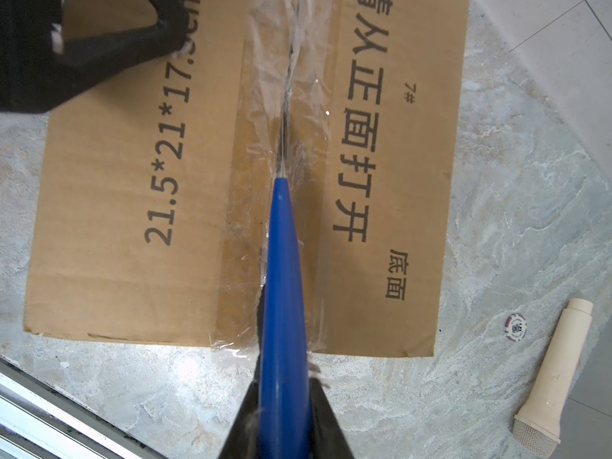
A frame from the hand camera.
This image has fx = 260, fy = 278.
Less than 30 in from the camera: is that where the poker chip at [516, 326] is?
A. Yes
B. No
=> A. Yes
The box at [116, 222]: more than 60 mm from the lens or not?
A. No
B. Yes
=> B. Yes
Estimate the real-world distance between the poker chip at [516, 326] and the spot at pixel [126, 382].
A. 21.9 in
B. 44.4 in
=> A. 21.9 in
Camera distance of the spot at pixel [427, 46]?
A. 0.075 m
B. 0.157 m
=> B. 0.157 m
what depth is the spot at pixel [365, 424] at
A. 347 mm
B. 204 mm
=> A. 347 mm
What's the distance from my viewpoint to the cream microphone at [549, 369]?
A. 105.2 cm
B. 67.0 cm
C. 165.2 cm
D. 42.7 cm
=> D. 42.7 cm
